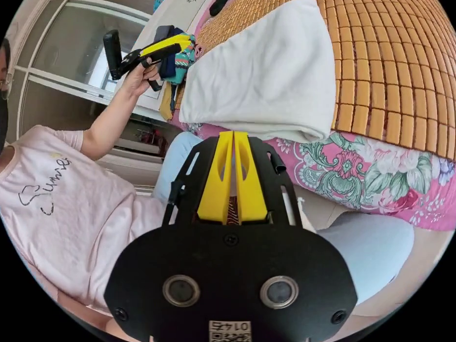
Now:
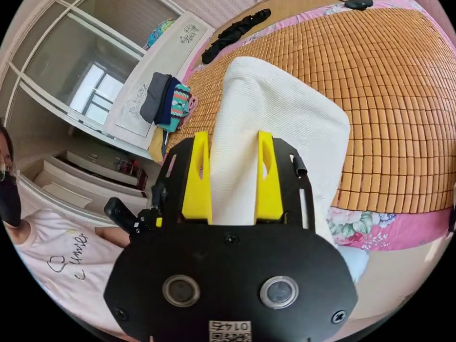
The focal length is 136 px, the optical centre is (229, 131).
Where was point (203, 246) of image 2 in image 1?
on the gripper
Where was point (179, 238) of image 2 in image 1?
on the gripper
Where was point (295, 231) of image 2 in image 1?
on the gripper
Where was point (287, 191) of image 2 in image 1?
on the gripper
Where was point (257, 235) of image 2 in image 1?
on the gripper
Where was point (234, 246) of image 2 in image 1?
on the gripper
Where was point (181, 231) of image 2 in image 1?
on the gripper
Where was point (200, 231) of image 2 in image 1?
on the gripper
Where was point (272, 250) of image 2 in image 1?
on the gripper
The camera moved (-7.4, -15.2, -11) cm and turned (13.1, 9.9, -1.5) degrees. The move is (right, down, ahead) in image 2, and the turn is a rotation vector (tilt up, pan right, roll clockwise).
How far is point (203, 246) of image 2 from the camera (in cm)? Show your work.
Same point in image 1: it moves with the camera, so can't triangulate
Depth ≈ 4.1 cm
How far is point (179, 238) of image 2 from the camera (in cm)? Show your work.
Same point in image 1: it moves with the camera, so can't triangulate
Depth ≈ 4.3 cm
